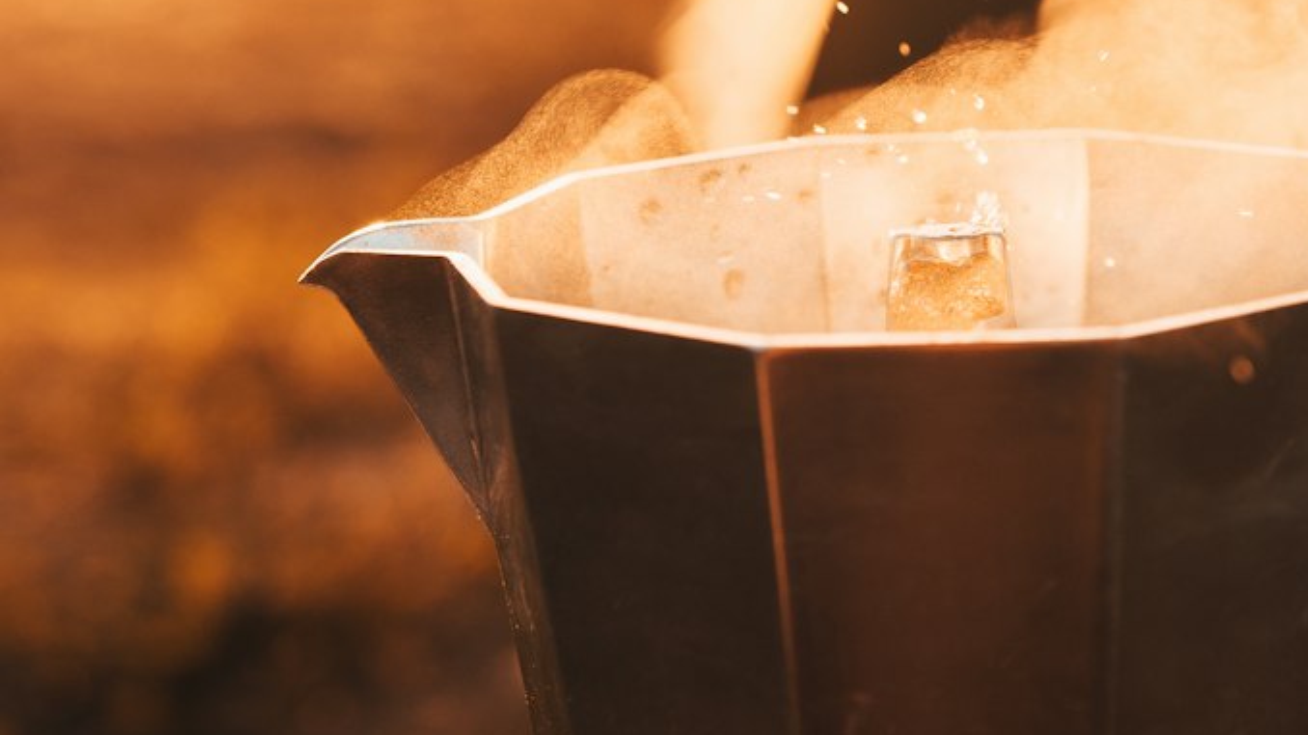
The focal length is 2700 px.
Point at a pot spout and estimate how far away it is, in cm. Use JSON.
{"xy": [415, 326], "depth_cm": 26.8}
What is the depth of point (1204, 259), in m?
0.30
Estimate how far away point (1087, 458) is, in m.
0.23
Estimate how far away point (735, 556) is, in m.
0.24
